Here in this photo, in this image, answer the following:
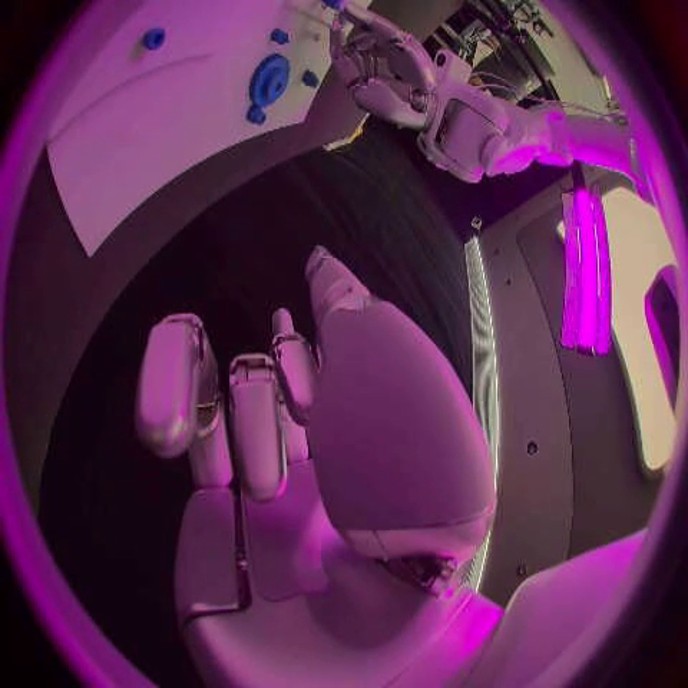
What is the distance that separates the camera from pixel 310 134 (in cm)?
35.9

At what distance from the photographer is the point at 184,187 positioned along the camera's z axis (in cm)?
17.0

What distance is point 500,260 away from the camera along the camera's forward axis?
1.71 metres

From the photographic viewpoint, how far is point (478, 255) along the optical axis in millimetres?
2031

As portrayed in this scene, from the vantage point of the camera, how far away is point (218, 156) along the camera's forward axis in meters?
0.19

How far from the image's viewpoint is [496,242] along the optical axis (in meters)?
1.84

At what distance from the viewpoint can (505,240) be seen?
1718 mm

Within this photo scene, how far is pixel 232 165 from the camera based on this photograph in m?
0.23

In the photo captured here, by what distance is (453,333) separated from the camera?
1476 mm
